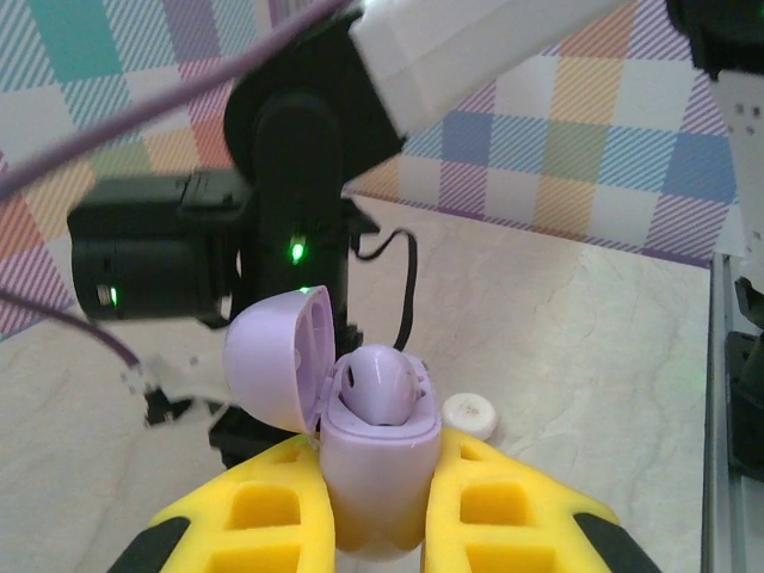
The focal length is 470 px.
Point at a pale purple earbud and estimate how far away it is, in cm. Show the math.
Pixel: (380, 384)
Edges: (380, 345), (380, 425)
Span in pixels = 425 - 345 = 80 px
Real span: about 1.3 cm
Distance from the camera = focal length * real span / span in pixels = 470 * 1.3 / 80 = 7.6 cm
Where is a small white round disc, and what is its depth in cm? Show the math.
Pixel: (468, 412)
Edges: (444, 403), (497, 424)
Span in pixels = sqrt((497 - 444)^2 + (424 - 403)^2) = 57 px
Real span: about 4.8 cm
Distance from the camera = focal length * real span / span in pixels = 470 * 4.8 / 57 = 39.6 cm
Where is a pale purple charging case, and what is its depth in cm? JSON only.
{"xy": [282, 373], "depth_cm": 7.0}
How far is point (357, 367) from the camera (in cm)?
7.7
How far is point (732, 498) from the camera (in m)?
0.36
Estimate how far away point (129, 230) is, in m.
0.20
